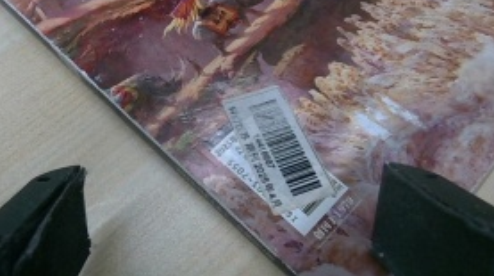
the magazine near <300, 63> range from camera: 5 inches
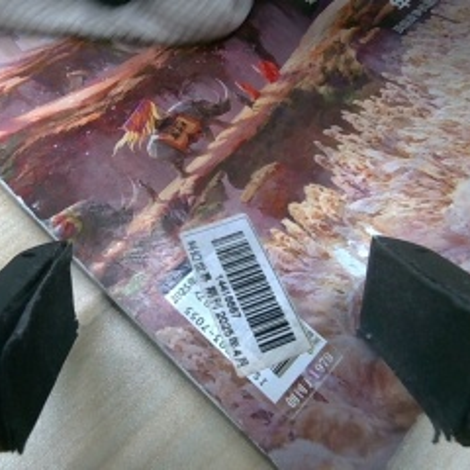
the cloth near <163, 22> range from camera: 6 inches
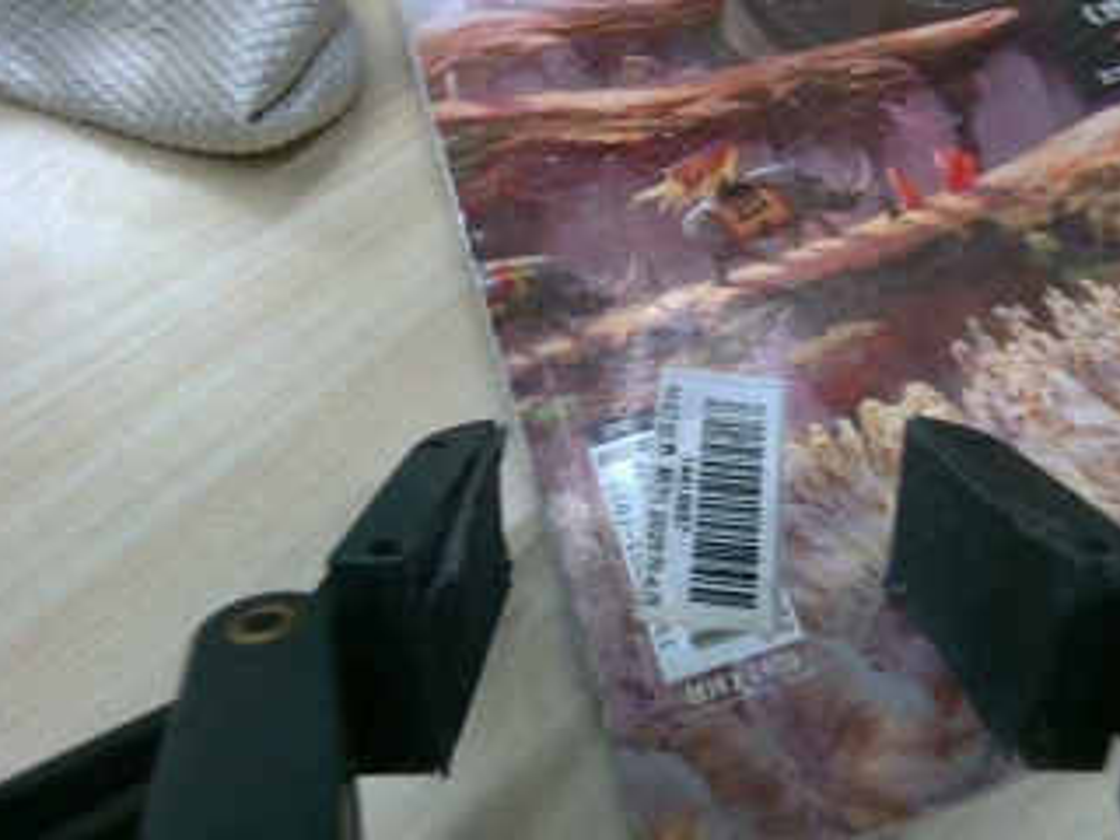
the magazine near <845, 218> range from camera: 5 inches
